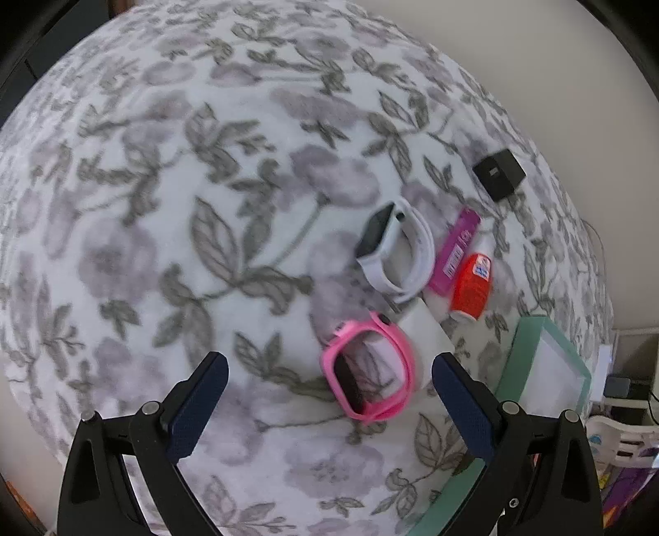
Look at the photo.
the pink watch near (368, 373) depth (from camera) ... 159 millimeters.
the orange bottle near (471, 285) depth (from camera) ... 167 millimeters.
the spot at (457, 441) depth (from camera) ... 170 millimeters.
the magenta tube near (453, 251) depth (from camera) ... 174 millimeters.
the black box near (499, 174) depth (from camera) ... 183 millimeters.
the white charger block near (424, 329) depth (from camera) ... 143 millimeters.
